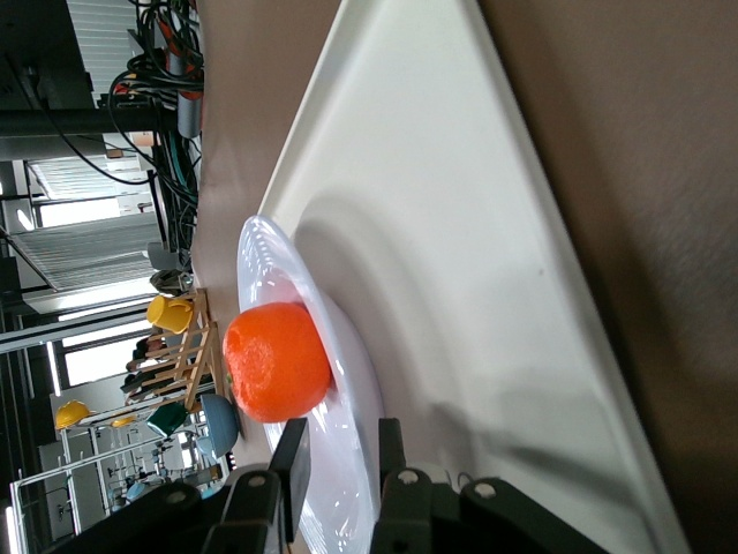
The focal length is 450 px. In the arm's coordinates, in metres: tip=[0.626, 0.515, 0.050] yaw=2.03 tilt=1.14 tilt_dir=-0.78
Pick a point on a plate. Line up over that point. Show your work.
Plate: pixel (341, 501)
Going straight down, the gripper lands at: (352, 437)
Error right in the image ≈ -0.036 m
Error up in the image ≈ -0.076 m
Image right, in the arm's axes = (cos(yaw), sin(yaw)) = (cos(2.03), sin(2.03)) = (-0.443, 0.896)
Image up, in the arm's axes = (-sin(yaw), cos(yaw)) = (-0.896, -0.443)
Move = error right × image right + error up × image up = -0.036 × (-0.443, 0.896) + (-0.076) × (-0.896, -0.443) = (0.084, 0.001) m
New position = tip + move = (0.626, 0.515) + (0.084, 0.001) = (0.710, 0.516) m
Distance to move = √(0.084² + 0.001²) = 0.084 m
Lined up before moving (within 0.02 m)? 0.084 ≥ 0.02, so no
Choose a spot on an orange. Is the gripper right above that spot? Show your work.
Orange: pixel (272, 346)
Going straight down, the gripper lands at: (352, 437)
Error right in the image ≈ -0.074 m
Error up in the image ≈ 0.001 m
Image right, in the arm's axes = (cos(yaw), sin(yaw)) = (cos(2.03), sin(2.03)) = (-0.443, 0.896)
Image up, in the arm's axes = (-sin(yaw), cos(yaw)) = (-0.896, -0.443)
Move = error right × image right + error up × image up = -0.074 × (-0.443, 0.896) + 0.001 × (-0.896, -0.443) = (0.032, -0.067) m
New position = tip + move = (0.626, 0.515) + (0.032, -0.067) = (0.658, 0.448) m
Distance to move = √(0.032² + (-0.067)²) = 0.074 m
Lined up (within 0.02 m)? 0.074 ≥ 0.02, so no
